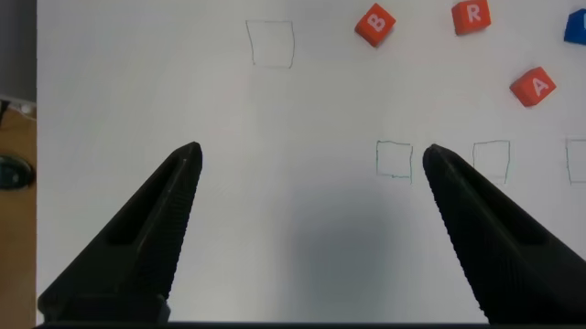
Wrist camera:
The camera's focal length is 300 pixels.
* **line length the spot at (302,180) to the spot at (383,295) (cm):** 15.6
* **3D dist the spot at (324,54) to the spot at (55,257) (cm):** 35.7
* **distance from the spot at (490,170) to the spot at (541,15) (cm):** 18.2
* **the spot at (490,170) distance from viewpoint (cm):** 32.9
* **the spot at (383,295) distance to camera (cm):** 32.5
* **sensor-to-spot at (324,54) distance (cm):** 31.8
